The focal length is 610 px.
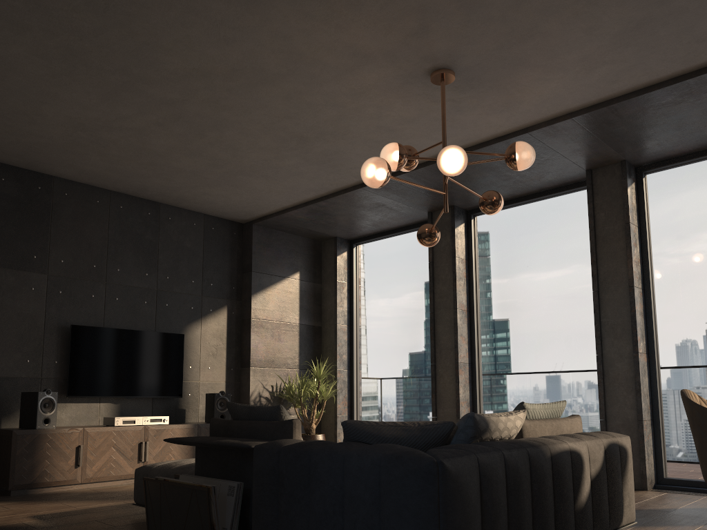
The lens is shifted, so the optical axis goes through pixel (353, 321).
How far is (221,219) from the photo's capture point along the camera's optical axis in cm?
759

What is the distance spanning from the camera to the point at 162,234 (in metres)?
6.98

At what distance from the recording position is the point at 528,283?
658 cm

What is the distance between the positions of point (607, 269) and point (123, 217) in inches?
198

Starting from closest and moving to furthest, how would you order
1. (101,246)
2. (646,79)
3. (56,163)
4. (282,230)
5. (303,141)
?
(646,79) → (303,141) → (56,163) → (101,246) → (282,230)

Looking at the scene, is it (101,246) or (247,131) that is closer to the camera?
(247,131)

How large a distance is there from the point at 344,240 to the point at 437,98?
3.90 m

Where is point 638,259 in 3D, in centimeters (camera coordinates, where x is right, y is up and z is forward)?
(265, 57, 567)

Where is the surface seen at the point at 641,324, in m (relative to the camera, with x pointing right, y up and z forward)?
(2.63, -0.03, 5.57)

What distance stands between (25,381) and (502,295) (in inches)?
195

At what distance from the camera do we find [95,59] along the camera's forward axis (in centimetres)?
407

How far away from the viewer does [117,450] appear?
19.1 ft

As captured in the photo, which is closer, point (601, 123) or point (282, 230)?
point (601, 123)

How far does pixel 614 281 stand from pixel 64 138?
16.7 ft

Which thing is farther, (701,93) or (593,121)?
(593,121)

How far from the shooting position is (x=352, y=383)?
820 cm

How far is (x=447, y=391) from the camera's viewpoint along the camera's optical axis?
22.5ft

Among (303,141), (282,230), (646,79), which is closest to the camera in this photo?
(646,79)

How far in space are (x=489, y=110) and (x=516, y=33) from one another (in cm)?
101

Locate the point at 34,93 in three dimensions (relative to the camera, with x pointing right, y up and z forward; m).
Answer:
(-2.37, 1.69, 4.52)

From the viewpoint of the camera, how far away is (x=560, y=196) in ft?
21.0

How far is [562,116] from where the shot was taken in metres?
4.90

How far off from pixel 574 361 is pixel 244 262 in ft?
13.5
